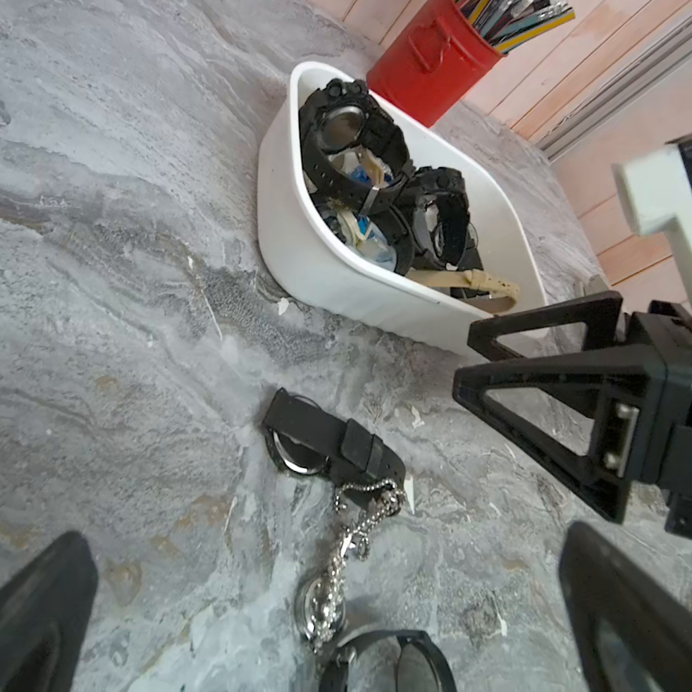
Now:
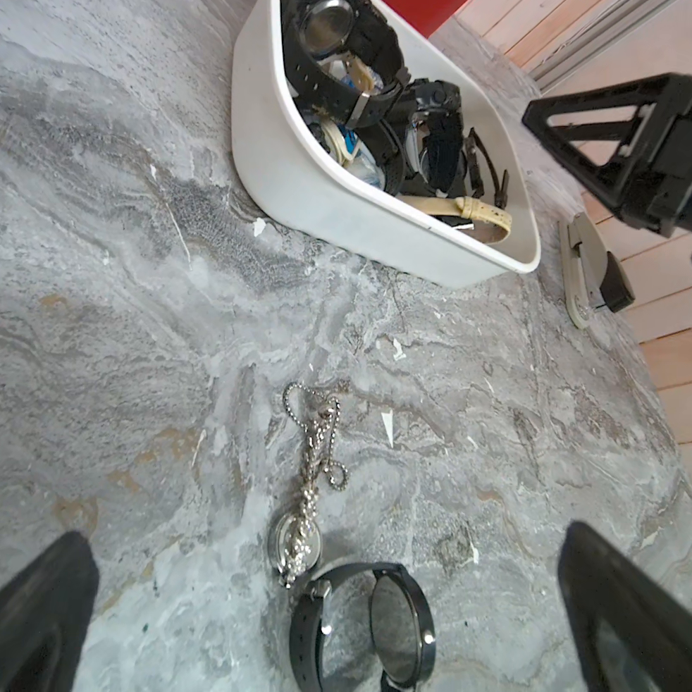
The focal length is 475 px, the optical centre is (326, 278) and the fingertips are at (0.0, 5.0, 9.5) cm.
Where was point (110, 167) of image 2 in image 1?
[154, 261]
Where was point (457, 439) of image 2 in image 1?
[479, 505]
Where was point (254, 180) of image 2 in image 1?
[277, 264]
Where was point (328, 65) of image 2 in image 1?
[343, 158]
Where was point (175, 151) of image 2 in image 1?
[208, 243]
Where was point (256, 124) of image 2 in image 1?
[279, 217]
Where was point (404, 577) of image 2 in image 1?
[427, 645]
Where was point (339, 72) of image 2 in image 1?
[352, 164]
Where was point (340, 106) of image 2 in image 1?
[353, 198]
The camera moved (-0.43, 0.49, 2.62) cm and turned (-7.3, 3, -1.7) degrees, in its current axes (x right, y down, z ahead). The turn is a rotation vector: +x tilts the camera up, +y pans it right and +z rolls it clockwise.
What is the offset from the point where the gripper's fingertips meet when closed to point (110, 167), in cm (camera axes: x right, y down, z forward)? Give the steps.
In image 1: (154, 261)
Lens distortion: small, but non-square pixels can throw off triangulation
Depth by eye ~ 21.8 cm
Right of the camera ~ -9.9 cm
Down from the camera ~ -4.8 cm
From the fingertips = (right, down, depth) - fingertips = (-9.9, -4.8, 21.8) - (0.0, 5.0, 9.5) = (-9.9, -9.8, 12.3) cm
Between the fingers? no
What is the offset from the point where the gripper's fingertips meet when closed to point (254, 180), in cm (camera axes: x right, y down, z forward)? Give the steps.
In image 1: (277, 264)
Lens distortion: small, but non-square pixels can throw off triangulation
Depth by eye ~ 24.9 cm
Right of the camera ~ -3.8 cm
Down from the camera ~ -4.8 cm
From the fingertips = (right, down, depth) - fingertips = (-3.8, -4.8, 24.9) - (0.0, 5.0, 9.5) = (-3.8, -9.8, 15.4) cm
Between the fingers? no
